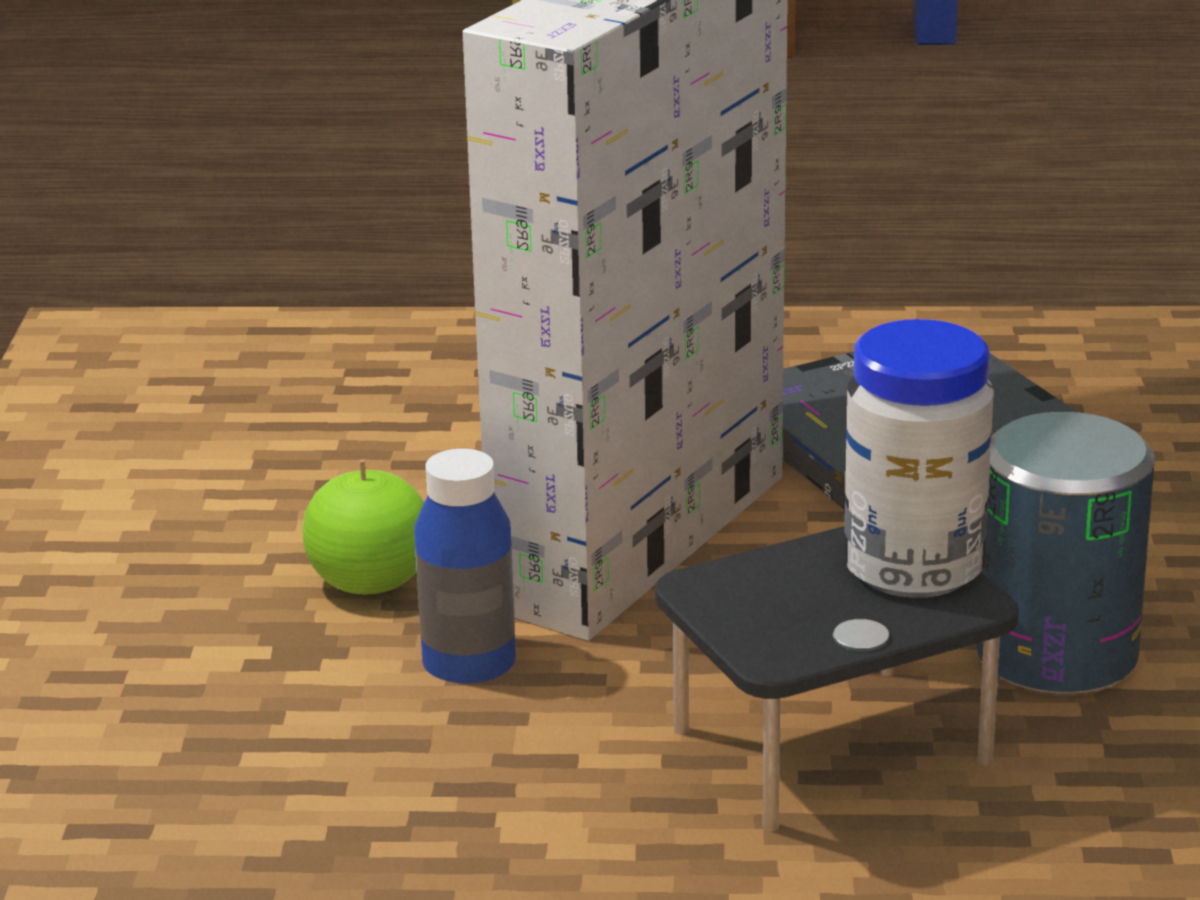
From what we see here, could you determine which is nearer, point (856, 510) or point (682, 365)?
point (856, 510)

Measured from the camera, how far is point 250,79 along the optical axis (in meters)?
3.801

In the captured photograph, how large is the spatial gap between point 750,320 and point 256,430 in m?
0.297

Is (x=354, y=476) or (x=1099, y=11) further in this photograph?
(x=1099, y=11)

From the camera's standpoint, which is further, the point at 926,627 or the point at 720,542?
the point at 720,542

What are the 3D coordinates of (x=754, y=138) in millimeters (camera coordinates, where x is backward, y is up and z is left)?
(-1326, 148, -74)

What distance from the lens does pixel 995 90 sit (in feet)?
12.153

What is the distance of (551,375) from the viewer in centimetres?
124.7

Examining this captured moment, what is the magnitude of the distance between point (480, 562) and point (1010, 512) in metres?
0.235

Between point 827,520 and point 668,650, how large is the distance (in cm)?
14.7

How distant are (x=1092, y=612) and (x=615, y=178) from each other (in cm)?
28.4

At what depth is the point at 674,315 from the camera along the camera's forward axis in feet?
4.260

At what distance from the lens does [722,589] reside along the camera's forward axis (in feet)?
3.906

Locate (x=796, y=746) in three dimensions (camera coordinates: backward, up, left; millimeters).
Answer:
(-1221, -130, -86)

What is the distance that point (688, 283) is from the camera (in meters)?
1.303

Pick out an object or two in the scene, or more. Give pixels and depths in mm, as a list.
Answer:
- box (626, 284): 1253 mm
- can (1069, 549): 1212 mm

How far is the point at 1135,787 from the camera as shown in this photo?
46.76 inches

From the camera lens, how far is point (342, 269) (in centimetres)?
322.5
